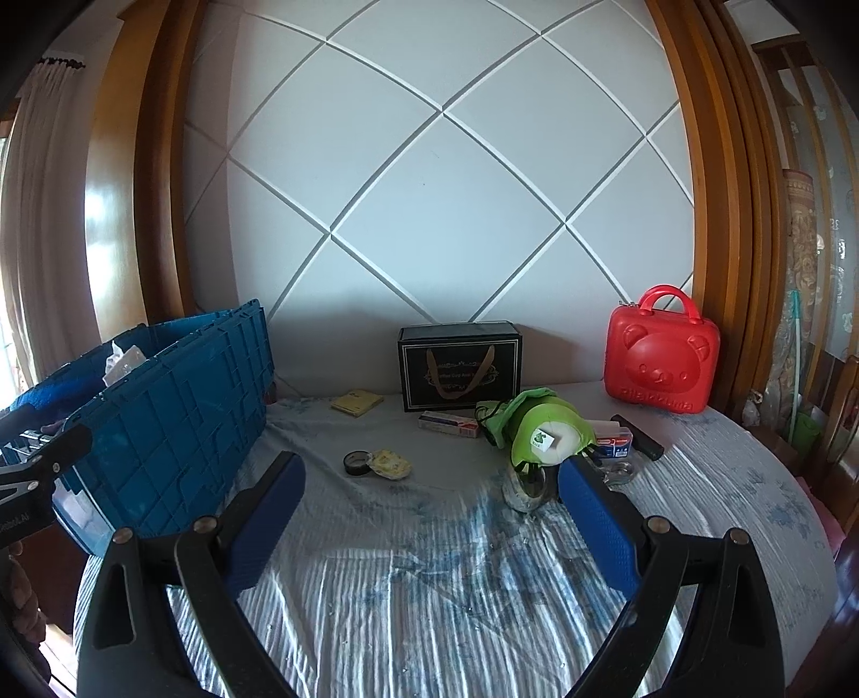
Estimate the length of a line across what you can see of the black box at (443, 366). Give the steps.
Real span ≈ 27.7 cm
Endpoints: (400, 369), (521, 361)
Span in the image = sqrt((521 - 400)^2 + (369 - 361)^2) = 121 px
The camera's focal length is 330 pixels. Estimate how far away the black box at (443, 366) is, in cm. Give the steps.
Distance from the camera = focal length * real span / span in the image = 330 * 27.7 / 121 = 75.5 cm
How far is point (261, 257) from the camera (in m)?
0.767
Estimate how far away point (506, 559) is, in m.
0.385
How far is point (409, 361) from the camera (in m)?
0.740
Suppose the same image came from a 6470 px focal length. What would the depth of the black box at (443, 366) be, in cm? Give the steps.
Distance from the camera = focal length * real span / span in the image = 6470 * 27.7 / 121 = 1481.1 cm
